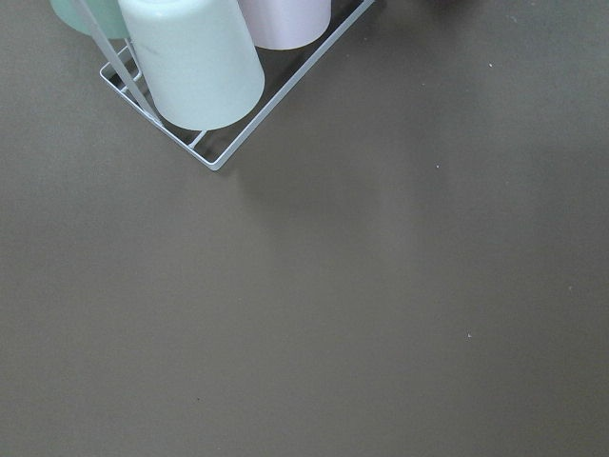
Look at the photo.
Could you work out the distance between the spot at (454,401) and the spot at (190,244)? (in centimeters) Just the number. 24
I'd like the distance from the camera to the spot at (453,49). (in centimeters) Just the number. 41
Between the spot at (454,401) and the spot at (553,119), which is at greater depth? spot at (553,119)
